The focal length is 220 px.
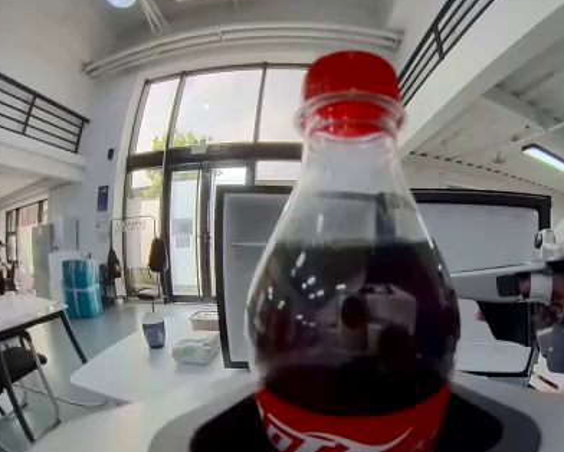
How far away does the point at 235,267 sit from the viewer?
21.54 inches

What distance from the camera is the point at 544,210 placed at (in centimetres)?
26.5

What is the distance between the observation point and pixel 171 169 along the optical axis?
4054 millimetres

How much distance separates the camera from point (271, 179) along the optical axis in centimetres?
385.3

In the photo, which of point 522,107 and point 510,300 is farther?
point 522,107

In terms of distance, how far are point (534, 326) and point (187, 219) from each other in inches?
172.30

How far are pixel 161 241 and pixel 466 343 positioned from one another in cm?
431.1

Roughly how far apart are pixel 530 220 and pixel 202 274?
13.822ft

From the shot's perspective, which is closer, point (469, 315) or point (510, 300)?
point (510, 300)

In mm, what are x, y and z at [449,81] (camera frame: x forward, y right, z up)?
(1492, 1417, 1452)

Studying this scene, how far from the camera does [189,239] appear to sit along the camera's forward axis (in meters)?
4.00

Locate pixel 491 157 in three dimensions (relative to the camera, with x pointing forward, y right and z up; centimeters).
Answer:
(226.2, 297.3, 120.1)

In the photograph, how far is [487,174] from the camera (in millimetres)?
2620

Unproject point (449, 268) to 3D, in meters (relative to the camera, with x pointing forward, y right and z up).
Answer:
(0.381, 0.369, -0.086)

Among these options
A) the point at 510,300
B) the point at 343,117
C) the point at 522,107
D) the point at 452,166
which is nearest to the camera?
the point at 343,117

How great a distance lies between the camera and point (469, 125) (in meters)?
1.90

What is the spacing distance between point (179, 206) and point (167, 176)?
23.45 inches

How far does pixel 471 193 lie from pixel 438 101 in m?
2.11

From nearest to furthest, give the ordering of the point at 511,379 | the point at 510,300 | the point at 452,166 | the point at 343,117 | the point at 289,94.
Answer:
the point at 343,117 < the point at 510,300 < the point at 511,379 < the point at 452,166 < the point at 289,94

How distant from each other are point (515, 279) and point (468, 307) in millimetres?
362

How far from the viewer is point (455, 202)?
15.21 inches

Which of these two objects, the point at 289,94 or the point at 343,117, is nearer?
the point at 343,117

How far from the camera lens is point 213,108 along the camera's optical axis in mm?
4020
